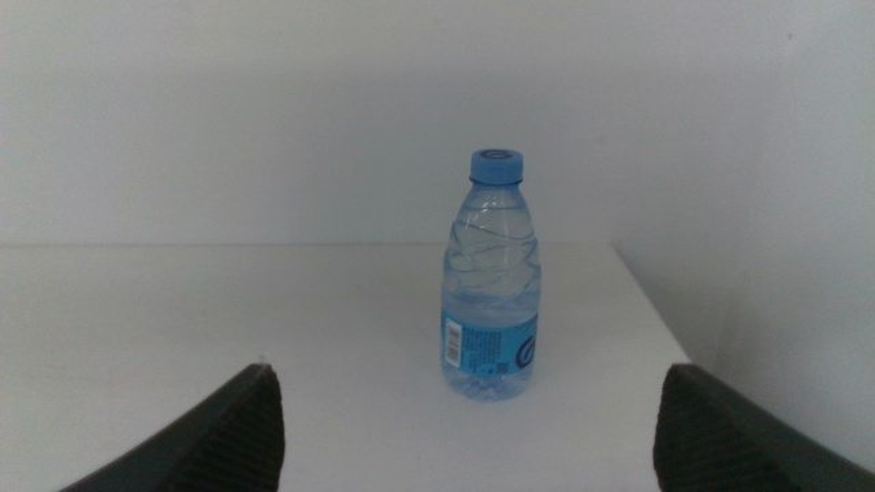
The estimated width of the bottle @ (490, 291) is 2.5 inches.
The actual length of the bottle @ (490, 291) is close to 6.7 inches.
The bottle @ (490, 291) is at a depth of 15.5 inches.
